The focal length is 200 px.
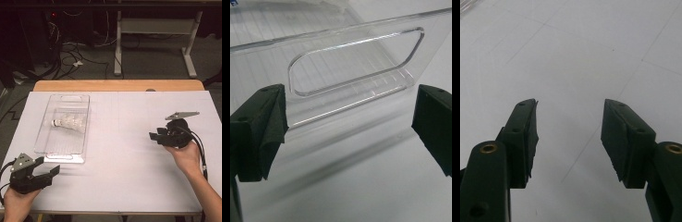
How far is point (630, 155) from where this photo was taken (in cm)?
7.7

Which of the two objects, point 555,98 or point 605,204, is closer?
point 605,204

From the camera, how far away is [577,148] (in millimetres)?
163

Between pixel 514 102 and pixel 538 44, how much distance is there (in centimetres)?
7.6

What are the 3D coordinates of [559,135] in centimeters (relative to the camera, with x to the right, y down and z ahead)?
(-1.0, 2.1, 16.9)

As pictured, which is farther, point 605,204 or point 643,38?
point 643,38

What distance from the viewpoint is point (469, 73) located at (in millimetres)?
211

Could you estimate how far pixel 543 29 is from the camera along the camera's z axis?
0.234 meters

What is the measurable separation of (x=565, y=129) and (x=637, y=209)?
0.077 meters

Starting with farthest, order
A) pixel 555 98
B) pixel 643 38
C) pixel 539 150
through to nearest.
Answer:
pixel 643 38
pixel 555 98
pixel 539 150

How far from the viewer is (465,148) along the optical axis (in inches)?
6.70

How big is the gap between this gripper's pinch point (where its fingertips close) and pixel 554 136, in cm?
6.0

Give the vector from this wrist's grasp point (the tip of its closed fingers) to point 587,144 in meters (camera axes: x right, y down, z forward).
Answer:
(0.014, 0.021, 0.051)

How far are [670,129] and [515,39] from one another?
0.611 feet

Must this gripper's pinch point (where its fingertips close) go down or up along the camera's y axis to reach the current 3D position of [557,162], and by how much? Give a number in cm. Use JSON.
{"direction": "down", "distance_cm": 3.4}

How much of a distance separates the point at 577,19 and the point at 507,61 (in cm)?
9.6

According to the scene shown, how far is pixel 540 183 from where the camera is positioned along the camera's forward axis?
152 millimetres

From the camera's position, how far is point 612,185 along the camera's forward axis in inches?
5.84

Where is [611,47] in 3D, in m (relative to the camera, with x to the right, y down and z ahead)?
(0.041, -0.066, 0.212)

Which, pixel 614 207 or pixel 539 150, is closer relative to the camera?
pixel 614 207

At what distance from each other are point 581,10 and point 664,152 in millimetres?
220

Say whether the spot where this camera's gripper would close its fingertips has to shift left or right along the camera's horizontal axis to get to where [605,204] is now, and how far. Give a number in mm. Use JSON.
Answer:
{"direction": "right", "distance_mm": 25}

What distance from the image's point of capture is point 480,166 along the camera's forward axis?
61 mm

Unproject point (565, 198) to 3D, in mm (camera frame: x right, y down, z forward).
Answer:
(-5, 63, 146)

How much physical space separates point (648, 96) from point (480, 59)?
0.179 m

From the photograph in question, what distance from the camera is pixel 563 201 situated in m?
0.145

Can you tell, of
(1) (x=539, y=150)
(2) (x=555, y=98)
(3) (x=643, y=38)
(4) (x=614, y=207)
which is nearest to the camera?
(4) (x=614, y=207)
